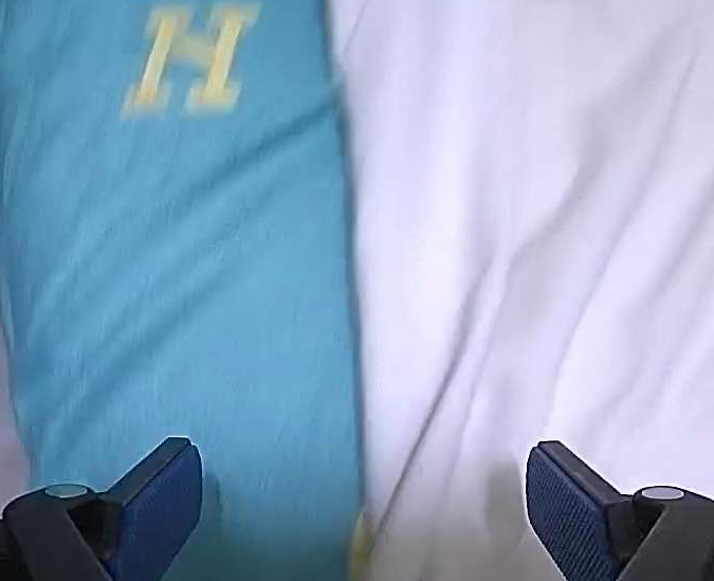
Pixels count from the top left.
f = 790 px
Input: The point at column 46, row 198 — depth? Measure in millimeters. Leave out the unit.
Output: 249
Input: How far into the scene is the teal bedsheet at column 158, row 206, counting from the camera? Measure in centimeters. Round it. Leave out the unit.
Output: 24
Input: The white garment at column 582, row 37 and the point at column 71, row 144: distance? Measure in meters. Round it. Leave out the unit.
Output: 0.19
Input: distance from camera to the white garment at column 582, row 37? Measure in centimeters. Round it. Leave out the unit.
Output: 28
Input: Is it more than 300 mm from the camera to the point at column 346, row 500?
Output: nope
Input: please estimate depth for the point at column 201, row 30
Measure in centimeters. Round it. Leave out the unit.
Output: 27
